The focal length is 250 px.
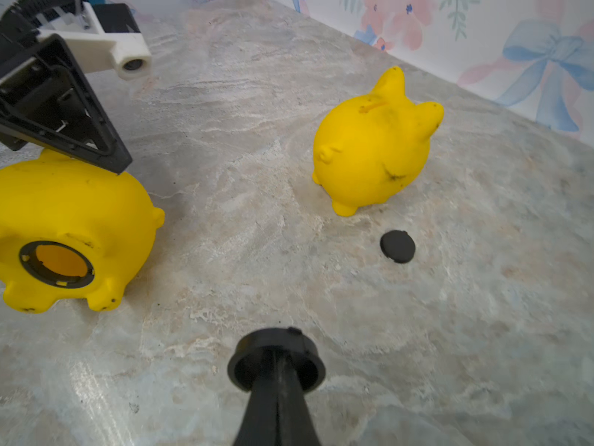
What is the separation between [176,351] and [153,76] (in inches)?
15.74

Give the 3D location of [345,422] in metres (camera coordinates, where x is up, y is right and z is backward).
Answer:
(-0.141, 0.036, -0.193)

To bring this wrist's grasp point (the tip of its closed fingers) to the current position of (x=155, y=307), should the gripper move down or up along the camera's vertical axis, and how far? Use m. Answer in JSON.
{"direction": "down", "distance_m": 0.020}

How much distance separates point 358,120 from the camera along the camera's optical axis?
8.98 inches

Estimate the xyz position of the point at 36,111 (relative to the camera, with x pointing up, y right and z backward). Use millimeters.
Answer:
(69, -172, -152)

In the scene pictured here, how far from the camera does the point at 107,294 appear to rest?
0.570ft

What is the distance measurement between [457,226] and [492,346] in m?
0.120

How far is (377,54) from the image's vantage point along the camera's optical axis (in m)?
0.502

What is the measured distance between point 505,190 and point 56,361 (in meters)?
0.503

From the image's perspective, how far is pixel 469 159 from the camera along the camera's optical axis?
36.5cm

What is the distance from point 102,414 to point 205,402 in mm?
74

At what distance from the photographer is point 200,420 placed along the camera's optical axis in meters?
0.180

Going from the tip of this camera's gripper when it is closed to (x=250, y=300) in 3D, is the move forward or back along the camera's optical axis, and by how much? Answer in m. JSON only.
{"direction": "forward", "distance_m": 0.134}

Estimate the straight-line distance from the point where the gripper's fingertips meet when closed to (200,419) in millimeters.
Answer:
138

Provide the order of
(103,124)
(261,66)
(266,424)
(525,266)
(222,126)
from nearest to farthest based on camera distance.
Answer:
1. (266,424)
2. (103,124)
3. (525,266)
4. (222,126)
5. (261,66)

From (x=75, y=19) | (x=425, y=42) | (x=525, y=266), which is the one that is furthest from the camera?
(x=425, y=42)

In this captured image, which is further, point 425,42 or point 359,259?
point 425,42

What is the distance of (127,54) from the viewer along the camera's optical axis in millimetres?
208

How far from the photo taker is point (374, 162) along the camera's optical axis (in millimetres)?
228

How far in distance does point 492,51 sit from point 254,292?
0.531m

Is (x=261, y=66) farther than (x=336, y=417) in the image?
Yes

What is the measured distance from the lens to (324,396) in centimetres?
20.0

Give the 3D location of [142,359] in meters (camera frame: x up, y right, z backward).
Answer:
(-0.103, -0.126, -0.193)

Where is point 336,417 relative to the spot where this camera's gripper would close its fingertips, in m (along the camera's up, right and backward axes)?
(-0.088, 0.036, -0.099)

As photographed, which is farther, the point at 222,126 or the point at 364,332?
the point at 222,126

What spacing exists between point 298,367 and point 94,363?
0.195m

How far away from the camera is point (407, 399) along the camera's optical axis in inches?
8.14
